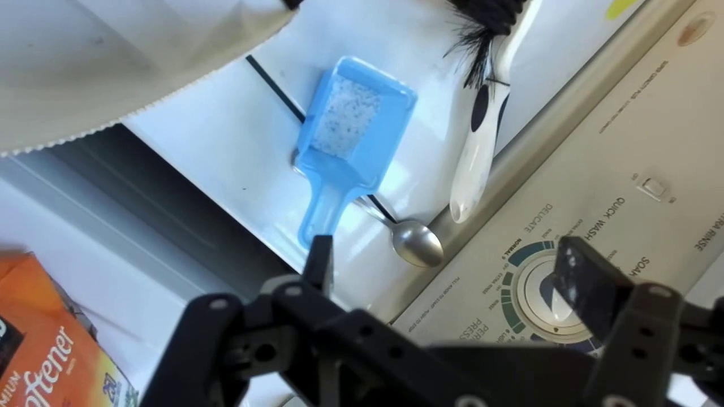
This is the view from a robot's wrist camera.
1. Tell me whether pixel (135, 103) is closer to the camera than the metal spoon at pixel (418, 243).
A) No
B) Yes
B
2. closer to camera: the light-blue scoop at pixel (384, 150) or the white hand broom at pixel (488, 113)?
A) the light-blue scoop
B) the white hand broom
A
3. The control panel at pixel (611, 164) — depth?
A) 233 centimetres
B) 67 centimetres
C) 125 centimetres
D) 36 centimetres
D
4. What is the depth value of pixel (440, 34)?
A) 31 centimetres
B) 20 centimetres
A
5. Estimate the distance from the camera to pixel (27, 380).
A) 19 centimetres
B) 41 centimetres
A
6. What distance separates the white hand broom at pixel (488, 113) from the control panel at pixel (611, 164)?
A) 7 centimetres
B) 13 centimetres
B
7. Pixel (37, 323): more than 30 centimetres from the lens or not?
A) No
B) Yes
A
8. Find the depth of pixel (182, 176).
A) 29 centimetres
B) 15 centimetres
A
